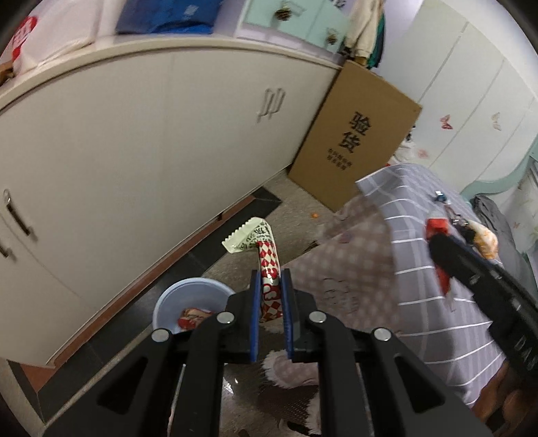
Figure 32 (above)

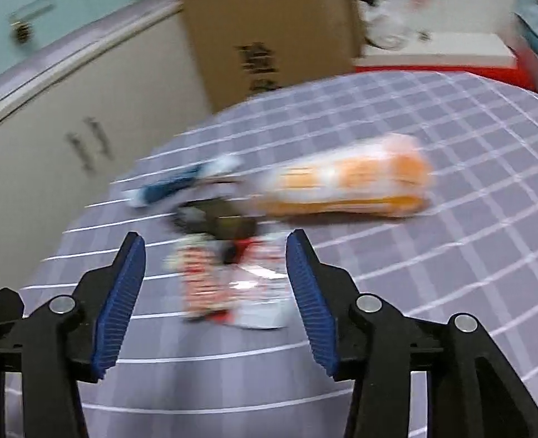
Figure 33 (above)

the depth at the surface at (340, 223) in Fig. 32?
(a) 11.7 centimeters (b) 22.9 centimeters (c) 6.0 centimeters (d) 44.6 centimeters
d
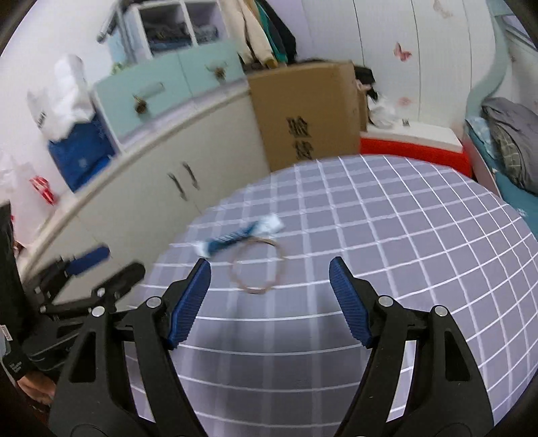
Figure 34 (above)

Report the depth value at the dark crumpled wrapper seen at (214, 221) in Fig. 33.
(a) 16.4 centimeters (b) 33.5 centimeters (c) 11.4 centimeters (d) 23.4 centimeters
d
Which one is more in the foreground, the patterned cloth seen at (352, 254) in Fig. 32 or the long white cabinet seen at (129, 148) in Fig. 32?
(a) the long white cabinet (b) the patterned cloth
b
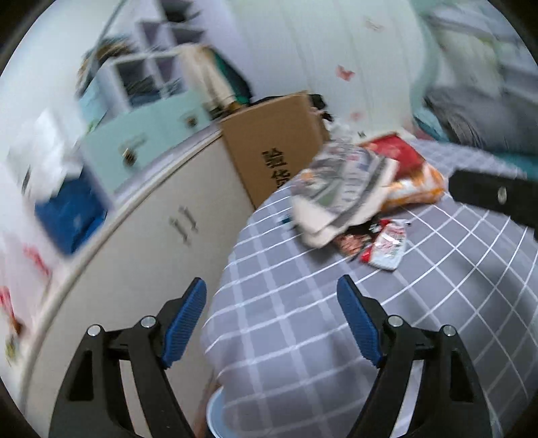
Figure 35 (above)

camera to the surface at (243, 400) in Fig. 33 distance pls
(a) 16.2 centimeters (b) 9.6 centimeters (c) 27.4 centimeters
a
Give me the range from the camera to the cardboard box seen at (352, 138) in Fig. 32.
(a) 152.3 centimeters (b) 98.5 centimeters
b
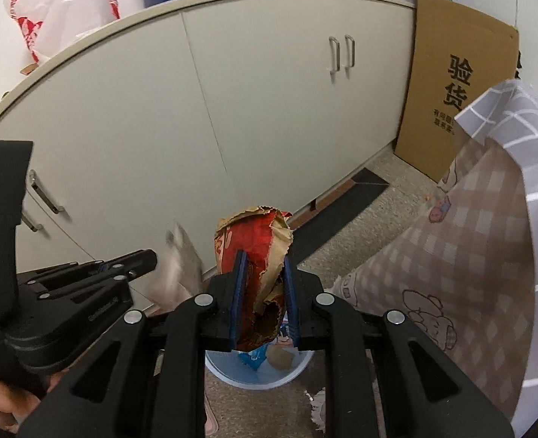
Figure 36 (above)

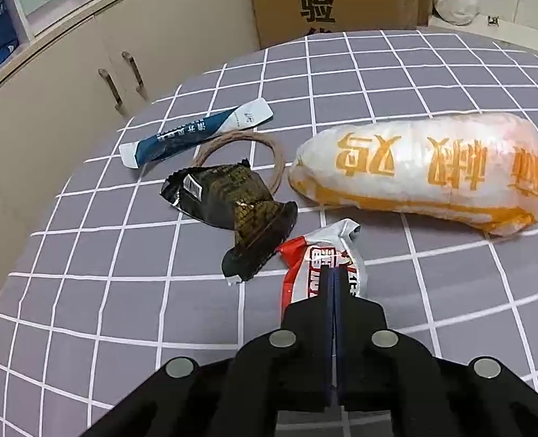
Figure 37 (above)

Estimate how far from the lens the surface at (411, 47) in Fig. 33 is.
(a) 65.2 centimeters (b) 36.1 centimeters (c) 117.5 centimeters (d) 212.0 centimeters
c
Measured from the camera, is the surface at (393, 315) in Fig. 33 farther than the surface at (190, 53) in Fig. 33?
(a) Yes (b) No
b
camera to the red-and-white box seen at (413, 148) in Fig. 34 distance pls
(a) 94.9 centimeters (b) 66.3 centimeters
a
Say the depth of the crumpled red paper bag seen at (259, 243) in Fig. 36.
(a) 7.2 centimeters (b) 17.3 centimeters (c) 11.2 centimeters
c
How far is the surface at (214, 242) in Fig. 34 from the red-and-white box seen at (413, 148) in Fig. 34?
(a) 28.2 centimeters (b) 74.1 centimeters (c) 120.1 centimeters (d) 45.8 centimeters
c
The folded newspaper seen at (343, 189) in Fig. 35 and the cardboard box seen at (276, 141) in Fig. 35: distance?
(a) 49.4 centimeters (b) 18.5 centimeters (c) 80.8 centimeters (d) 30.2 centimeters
c
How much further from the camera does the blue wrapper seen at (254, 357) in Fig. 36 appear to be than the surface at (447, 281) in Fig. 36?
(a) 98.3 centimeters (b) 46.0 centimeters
b
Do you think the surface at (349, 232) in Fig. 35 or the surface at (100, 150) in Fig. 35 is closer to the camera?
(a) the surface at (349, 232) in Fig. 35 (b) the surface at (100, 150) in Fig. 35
a
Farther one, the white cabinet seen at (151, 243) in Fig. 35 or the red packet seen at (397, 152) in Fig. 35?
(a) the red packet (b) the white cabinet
b
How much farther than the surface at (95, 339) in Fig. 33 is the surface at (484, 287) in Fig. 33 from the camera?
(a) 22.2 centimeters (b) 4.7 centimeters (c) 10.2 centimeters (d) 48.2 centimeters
c
